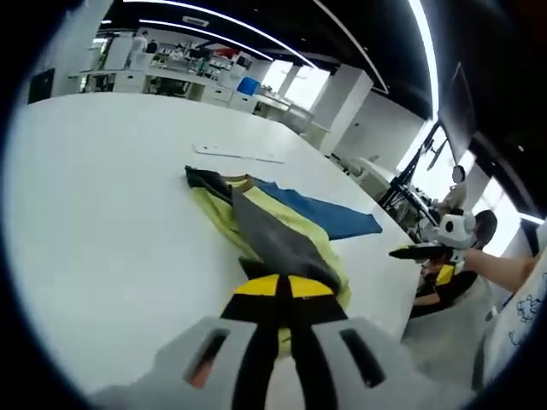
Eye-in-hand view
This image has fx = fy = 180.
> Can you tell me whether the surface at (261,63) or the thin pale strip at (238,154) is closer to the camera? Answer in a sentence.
The thin pale strip at (238,154) is in front.
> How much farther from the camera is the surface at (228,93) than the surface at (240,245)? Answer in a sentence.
The surface at (228,93) is farther by 1.74 m.
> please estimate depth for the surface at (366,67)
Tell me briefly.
3.22 m from the camera.
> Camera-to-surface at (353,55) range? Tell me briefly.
2.95 m from the camera.
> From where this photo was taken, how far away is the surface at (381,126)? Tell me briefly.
Maybe 4.22 m.
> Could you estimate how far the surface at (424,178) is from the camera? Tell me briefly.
3.19 m, roughly.
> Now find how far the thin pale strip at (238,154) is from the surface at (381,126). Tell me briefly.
Just about 5.13 m.
